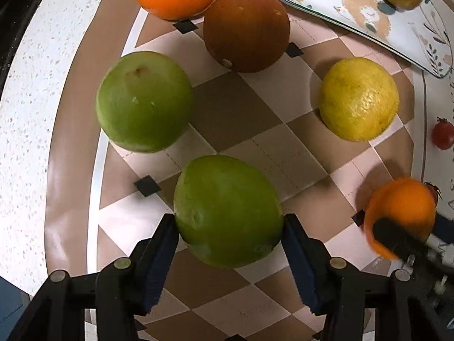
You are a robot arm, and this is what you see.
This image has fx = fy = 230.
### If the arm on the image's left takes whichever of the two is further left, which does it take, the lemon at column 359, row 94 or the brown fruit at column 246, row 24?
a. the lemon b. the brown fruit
b. the brown fruit

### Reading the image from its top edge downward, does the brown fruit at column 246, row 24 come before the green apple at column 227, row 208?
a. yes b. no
a. yes

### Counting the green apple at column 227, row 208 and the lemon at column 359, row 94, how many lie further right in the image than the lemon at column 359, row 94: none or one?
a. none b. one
a. none

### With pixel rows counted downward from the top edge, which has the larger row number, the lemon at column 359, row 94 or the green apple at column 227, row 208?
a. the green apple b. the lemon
a. the green apple

